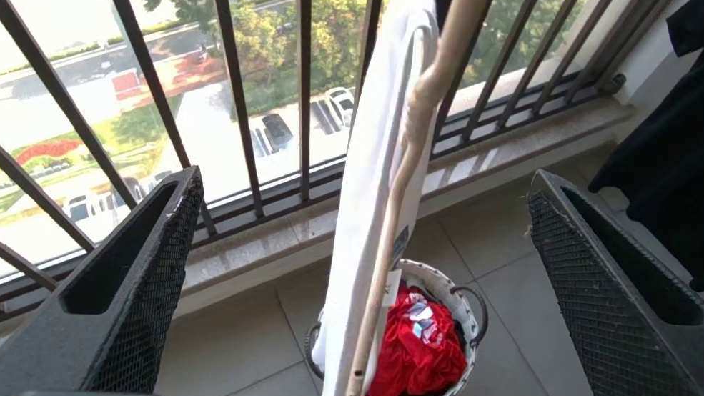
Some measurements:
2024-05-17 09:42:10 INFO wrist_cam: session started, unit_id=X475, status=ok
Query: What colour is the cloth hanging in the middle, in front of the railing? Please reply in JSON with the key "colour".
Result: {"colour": "white"}
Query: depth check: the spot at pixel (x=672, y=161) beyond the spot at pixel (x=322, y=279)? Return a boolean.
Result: False
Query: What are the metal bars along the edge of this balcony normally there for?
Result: Stopping people from falling
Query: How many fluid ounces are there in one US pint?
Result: 16 fluid ounces
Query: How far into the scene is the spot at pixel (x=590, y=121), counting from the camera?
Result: 1352 mm.
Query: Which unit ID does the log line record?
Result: The log line records the unit ID X475.
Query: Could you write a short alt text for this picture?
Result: A gripper's view of a balcony with a basket of laundry, a hanging white cloth and parked cars below.
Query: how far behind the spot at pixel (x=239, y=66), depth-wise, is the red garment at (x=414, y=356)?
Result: 298 mm.
